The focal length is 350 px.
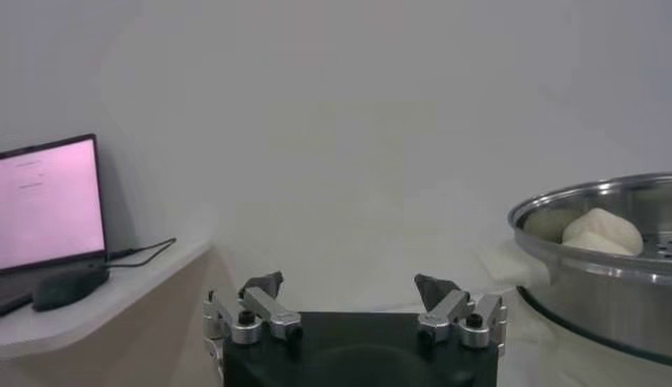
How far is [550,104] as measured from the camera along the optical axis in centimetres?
59.9

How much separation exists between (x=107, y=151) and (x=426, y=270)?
26.69 inches

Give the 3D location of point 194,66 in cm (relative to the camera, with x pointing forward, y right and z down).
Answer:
(64.8, -26.9, -24.1)

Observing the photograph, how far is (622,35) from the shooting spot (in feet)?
1.868

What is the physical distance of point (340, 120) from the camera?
2.097 feet

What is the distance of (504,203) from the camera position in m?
0.635

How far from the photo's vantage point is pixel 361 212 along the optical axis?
664mm

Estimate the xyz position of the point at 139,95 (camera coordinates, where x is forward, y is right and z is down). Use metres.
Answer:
(0.666, -0.386, -0.193)

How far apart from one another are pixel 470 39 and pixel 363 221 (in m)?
0.374

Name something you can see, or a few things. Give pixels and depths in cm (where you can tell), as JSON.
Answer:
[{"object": "steamer", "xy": [609, 268], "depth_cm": 24.8}, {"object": "baozi", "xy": [601, 232]}]

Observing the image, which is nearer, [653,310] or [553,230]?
[653,310]

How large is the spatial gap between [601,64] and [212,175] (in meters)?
0.723

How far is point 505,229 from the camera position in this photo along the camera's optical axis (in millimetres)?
642

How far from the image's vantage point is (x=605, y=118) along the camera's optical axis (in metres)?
0.593

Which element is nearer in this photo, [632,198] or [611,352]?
[611,352]

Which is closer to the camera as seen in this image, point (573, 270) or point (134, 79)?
point (573, 270)

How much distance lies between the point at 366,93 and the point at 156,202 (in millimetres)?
471

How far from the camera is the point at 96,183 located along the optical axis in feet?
2.144
